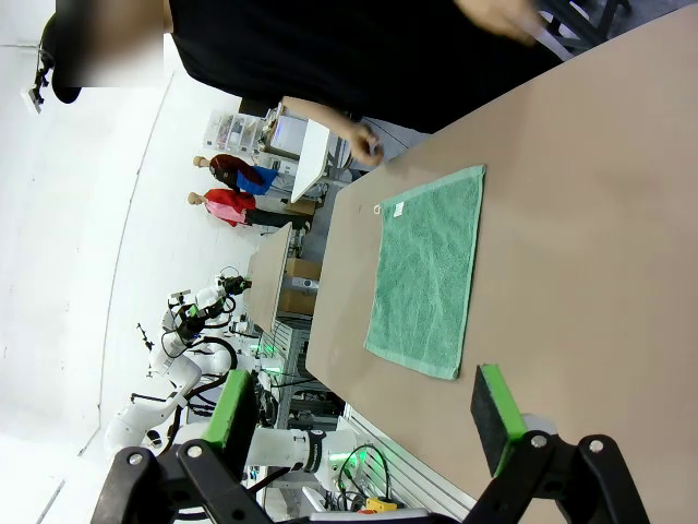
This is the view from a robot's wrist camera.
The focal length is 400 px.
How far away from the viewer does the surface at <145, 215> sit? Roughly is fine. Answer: 180 inches.
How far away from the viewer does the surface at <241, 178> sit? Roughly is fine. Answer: 178 inches.
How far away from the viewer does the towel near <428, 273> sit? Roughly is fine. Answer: 27 inches.
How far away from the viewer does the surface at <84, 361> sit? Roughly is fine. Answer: 170 inches.
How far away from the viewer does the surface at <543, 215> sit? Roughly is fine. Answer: 18 inches.
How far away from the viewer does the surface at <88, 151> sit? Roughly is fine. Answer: 164 inches.
